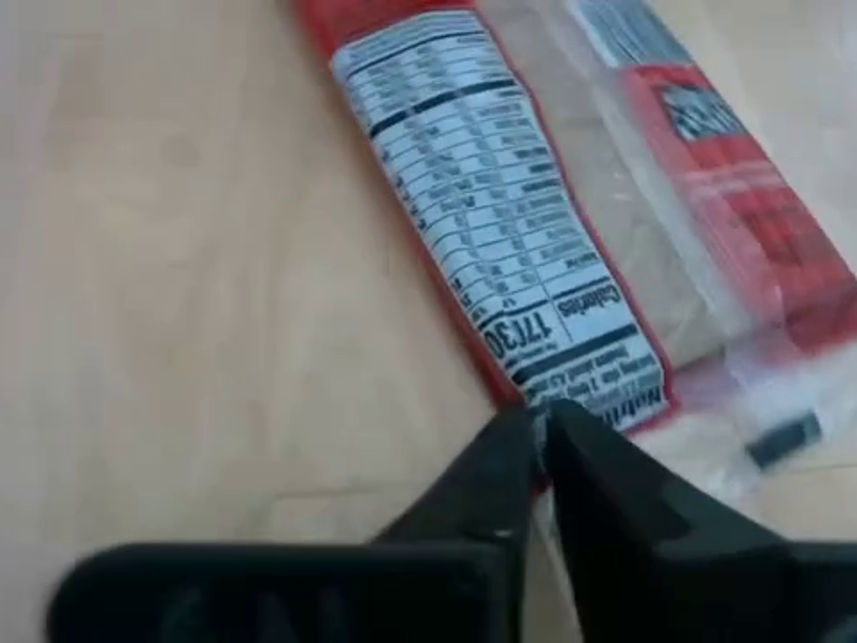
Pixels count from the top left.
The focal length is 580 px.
**In the hand cam, gripper up or down to aim squarely at the popcorn bag located at (x=656, y=297)?
1) down
2) up**
2

**For alignment with the popcorn bag located at (x=656, y=297), is a left correction of the hand required?
1) No
2) Yes**
1

**Along the direction of approach, how far does the popcorn bag located at (x=656, y=297) lie ahead of the tips?**
1.7cm.

